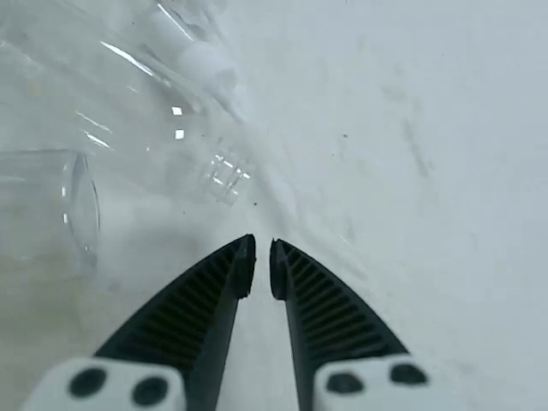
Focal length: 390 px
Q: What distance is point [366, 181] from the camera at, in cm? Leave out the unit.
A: 18.5
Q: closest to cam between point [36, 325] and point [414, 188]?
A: point [36, 325]
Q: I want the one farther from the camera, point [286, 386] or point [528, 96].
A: point [528, 96]
